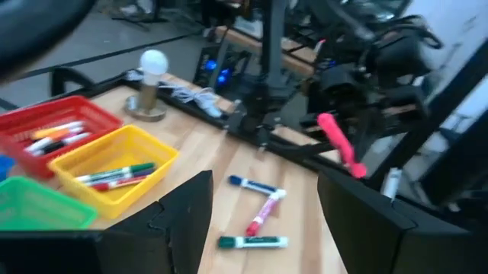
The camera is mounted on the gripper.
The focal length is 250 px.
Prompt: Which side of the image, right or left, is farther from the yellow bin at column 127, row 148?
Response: Right

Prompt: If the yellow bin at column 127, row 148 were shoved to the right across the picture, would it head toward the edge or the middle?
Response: The middle

